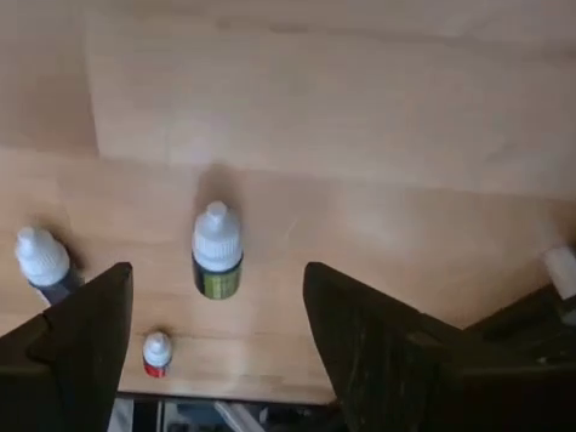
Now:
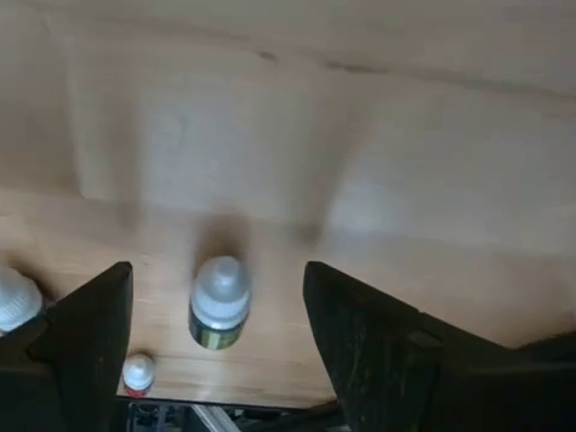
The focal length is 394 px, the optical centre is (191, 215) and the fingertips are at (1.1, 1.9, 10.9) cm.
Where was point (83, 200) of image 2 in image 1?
[100, 161]
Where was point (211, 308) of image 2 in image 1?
[209, 250]
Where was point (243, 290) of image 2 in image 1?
[235, 230]
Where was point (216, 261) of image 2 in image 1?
[211, 206]
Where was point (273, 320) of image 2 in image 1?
[278, 285]
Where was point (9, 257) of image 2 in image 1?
[41, 220]
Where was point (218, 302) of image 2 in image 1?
[214, 240]
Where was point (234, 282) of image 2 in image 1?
[224, 219]
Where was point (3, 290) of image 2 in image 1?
[38, 245]
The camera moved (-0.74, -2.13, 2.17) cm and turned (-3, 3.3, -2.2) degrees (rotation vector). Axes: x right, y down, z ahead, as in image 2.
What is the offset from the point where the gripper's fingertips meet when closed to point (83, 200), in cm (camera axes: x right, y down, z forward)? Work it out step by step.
Same point in image 1: (100, 161)
Lens distortion: small
Without the rotation = (100, 161) rotated by (3, -3.3, 2.2) degrees = (77, 135)
Parallax in y = 135 - 200 = -65 px
Pixels from centre = 135 - 215 = -80 px
Depth = (focal length · move down - pixels from centre · move ahead) / parallax = (394 · (-2.13) - (-80) · 2.17) / (-65) = (-839.22 - (-173.6)) / (-65) = -665.62 / (-65) = 10.2 cm
Right of the camera = (x - centre x) · depth / focal length = (83 - 191) · 10.2 / 394 = -2.8 cm
Down from the camera = (y - centre y) · depth / focal length = (200 - 215) · 10.2 / 394 = -0.4 cm
Offset = (right, down, depth) - fingertips = (-2.8, -0.4, 10.2) - (1.1, 1.9, 10.9) = (-3.9, -2.3, -0.7) cm
Is that point where the fingertips would close? no
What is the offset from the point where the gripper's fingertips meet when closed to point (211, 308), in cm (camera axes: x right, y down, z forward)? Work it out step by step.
Same point in image 1: (209, 250)
Lens distortion: small
Without the rotation = (209, 250) rotated by (3, -3.3, 2.2) degrees = (185, 229)
Parallax in y = 229 - 308 = -79 px
Pixels from centre = 229 - 215 = 14 px
Depth = (focal length · move down - pixels from centre · move ahead) / parallax = (394 · (-2.13) - 14 · 2.17) / (-79) = (-839.22 - 30.38) / (-79) = -869.6 / (-79) = 11.0 cm
Right of the camera = (x - centre x) · depth / focal length = (211 - 191) · 11.0 / 394 = 0.6 cm
Down from the camera = (y - centre y) · depth / focal length = (308 - 215) · 11.0 / 394 = 2.6 cm
Offset = (right, down, depth) - fingertips = (0.6, 2.6, 11.0) - (1.1, 1.9, 10.9) = (-0.5, 0.7, 0.1) cm
Is that point where the fingertips would close? yes
